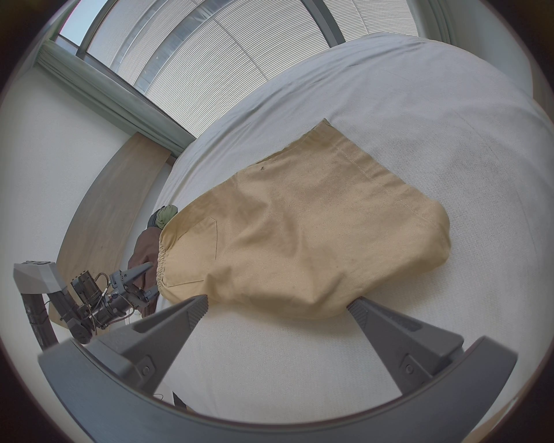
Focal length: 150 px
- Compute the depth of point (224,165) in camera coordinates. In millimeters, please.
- About 398 millimeters.
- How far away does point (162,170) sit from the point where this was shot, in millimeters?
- About 1074 millimeters.
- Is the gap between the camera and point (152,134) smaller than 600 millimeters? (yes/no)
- No.
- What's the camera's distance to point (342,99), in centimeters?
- About 23.9 centimeters.
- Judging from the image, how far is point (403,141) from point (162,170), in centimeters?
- About 152.7 centimeters.
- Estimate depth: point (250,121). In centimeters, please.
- About 44.8 centimeters.
